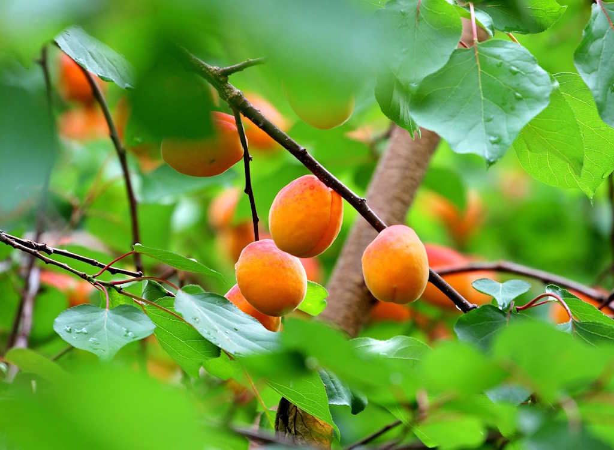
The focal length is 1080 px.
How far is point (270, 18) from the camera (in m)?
0.38
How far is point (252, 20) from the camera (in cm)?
38.2
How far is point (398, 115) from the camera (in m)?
0.63
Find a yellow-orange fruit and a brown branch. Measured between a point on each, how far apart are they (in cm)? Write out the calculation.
Yellow-orange fruit: pixel (306, 217), depth: about 65.1 cm
Brown branch: pixel (303, 157), depth: about 64.6 cm
Difference across the image: about 3.6 cm
Depth difference = 65.1 - 64.6 = 0.5 cm
Straight-line distance = sqrt(difference across the image^2 + depth difference^2) = sqrt(3.6^2 + 0.5^2) = 3.6 cm
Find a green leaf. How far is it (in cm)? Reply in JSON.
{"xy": [482, 98], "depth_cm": 60.0}
